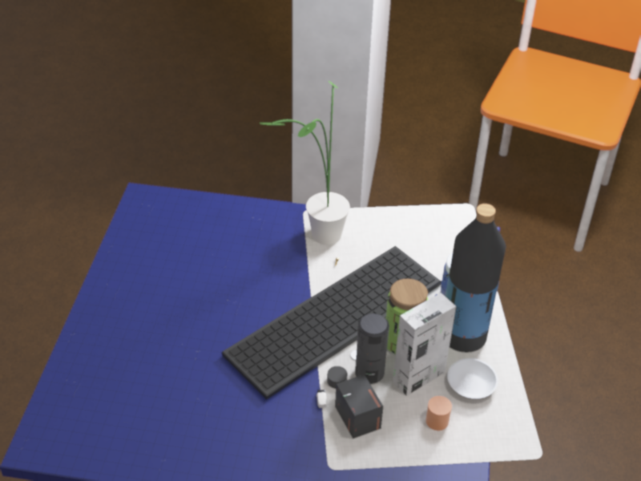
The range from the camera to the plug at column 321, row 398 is 1.75 m.
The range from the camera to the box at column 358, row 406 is 1.68 m.
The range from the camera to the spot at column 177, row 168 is 3.68 m.
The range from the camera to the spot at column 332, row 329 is 1.86 m.
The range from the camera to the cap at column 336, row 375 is 1.78 m.
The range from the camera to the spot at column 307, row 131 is 1.73 m.
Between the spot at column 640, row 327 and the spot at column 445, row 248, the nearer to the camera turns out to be the spot at column 445, row 248.
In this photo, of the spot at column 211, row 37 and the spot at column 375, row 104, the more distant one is the spot at column 211, row 37.
